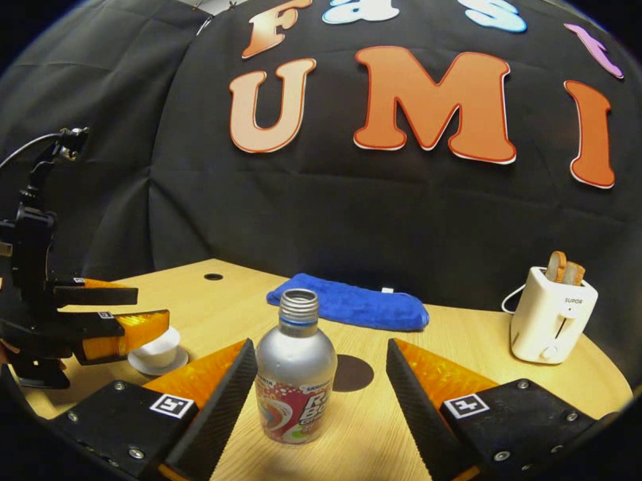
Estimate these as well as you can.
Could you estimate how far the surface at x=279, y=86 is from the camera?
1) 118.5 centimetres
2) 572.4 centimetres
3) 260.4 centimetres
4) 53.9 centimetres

4

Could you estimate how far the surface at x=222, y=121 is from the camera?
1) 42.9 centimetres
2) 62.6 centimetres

2

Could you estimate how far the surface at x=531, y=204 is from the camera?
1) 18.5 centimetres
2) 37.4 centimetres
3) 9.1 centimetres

2

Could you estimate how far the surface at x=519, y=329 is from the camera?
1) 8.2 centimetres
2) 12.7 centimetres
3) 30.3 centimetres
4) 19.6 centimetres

3

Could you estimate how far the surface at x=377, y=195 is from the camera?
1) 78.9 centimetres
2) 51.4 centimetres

2

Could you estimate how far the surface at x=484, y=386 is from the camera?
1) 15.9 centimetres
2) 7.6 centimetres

2

